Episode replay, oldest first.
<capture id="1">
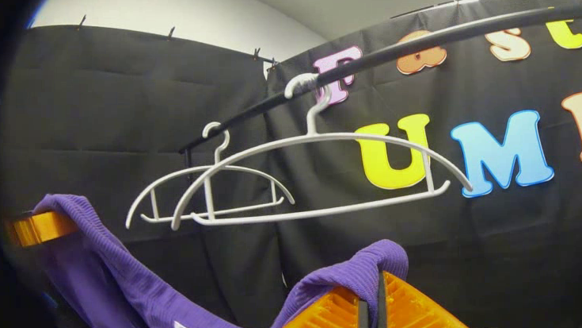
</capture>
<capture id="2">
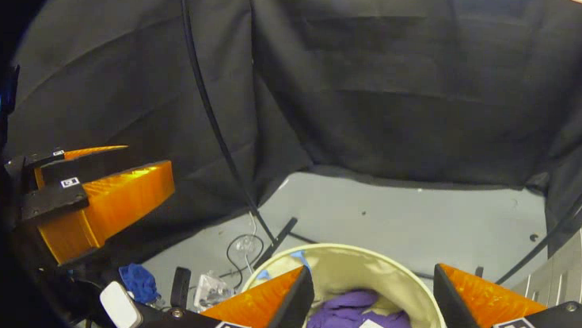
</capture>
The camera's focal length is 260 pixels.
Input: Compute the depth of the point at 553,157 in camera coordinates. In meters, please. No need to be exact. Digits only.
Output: 0.7
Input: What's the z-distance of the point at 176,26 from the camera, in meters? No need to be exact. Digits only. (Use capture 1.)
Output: 1.8
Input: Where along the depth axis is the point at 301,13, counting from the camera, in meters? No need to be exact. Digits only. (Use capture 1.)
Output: 2.5
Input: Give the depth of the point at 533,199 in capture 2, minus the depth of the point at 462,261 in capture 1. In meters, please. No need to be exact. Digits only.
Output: 0.2
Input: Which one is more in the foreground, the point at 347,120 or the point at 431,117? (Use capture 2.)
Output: point at 431,117
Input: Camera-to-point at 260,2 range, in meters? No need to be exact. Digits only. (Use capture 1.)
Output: 2.3
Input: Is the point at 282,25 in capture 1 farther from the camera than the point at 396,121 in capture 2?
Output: yep
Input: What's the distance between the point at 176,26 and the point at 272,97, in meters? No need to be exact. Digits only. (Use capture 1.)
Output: 2.2
